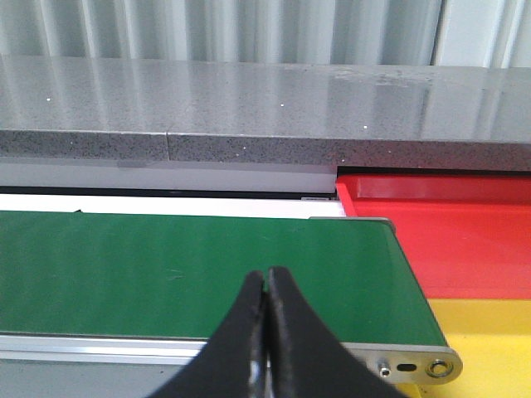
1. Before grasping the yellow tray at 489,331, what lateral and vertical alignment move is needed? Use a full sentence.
Before approaching the yellow tray at 489,331, the arm must first move 18.3cm to the right and 15.5cm down.
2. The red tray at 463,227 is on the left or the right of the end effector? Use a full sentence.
To line up with the red tray at 463,227, the gripper must shift right.
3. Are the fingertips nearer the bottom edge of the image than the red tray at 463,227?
Yes.
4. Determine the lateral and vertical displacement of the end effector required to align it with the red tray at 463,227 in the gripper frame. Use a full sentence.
The in-plane displacement from the gripper axis to the red tray at 463,227 amounts to 23.7cm to the right and 14.2cm down.
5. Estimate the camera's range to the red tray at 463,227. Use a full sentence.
Seen from the camera, the red tray at 463,227 lies at a depth of 48.8cm.
